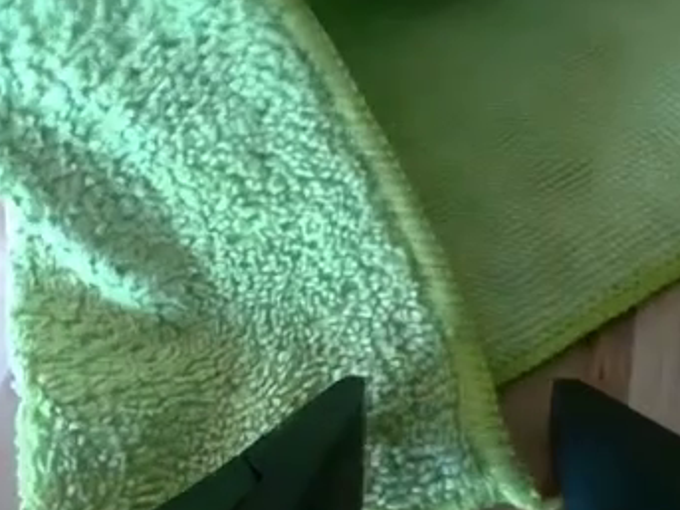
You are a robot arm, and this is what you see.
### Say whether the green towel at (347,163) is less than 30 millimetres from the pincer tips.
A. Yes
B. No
B. No

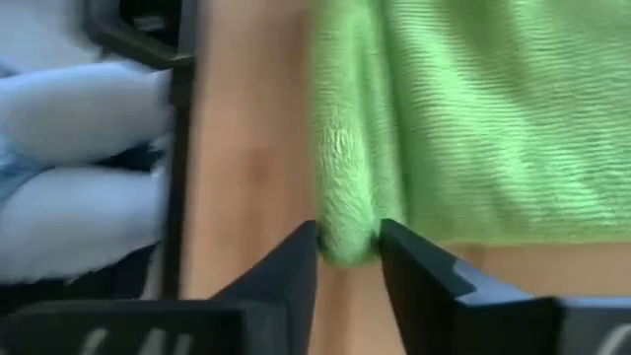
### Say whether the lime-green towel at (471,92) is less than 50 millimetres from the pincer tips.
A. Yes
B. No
B. No

